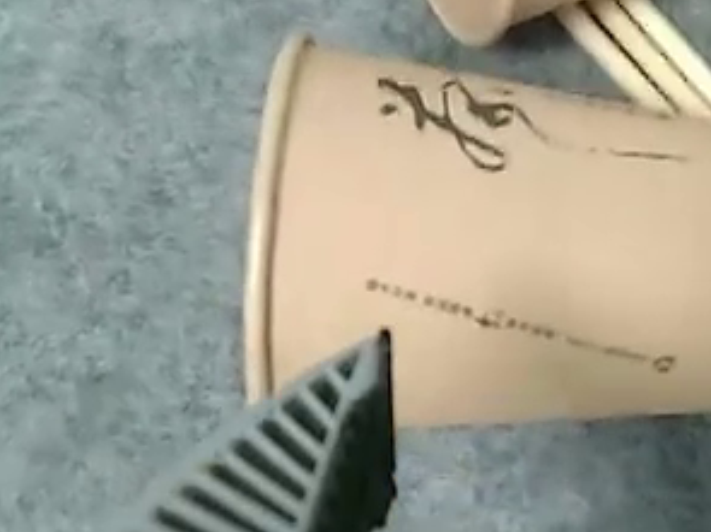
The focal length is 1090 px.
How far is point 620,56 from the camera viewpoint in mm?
236

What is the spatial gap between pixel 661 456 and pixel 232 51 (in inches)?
5.24

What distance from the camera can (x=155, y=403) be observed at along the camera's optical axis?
23.8 centimetres

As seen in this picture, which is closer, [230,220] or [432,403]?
[432,403]

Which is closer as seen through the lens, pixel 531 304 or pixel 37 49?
pixel 531 304

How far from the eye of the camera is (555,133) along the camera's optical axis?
0.579 feet

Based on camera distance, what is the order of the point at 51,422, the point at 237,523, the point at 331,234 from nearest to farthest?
the point at 237,523, the point at 331,234, the point at 51,422

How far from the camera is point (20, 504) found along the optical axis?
236 millimetres

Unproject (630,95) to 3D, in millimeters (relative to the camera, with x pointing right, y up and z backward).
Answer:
(61, 38, -234)

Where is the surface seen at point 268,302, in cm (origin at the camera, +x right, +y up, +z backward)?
(-1.3, -0.5, -17.0)

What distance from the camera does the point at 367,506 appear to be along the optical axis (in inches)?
4.49

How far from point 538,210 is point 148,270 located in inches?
4.17

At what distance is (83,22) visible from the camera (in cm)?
26.8

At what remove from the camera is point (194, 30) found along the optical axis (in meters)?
0.262

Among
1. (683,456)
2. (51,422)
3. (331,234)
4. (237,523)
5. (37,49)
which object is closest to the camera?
(237,523)

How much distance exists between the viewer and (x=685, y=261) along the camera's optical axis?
172 millimetres

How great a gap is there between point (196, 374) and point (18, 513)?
4.4cm

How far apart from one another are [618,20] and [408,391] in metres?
0.109

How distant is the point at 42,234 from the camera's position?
0.831 feet

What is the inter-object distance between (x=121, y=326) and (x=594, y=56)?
119 mm

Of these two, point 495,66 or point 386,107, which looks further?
point 495,66

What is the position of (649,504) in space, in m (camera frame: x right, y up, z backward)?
(0.058, -0.047, -0.213)

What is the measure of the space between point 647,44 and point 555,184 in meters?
0.081
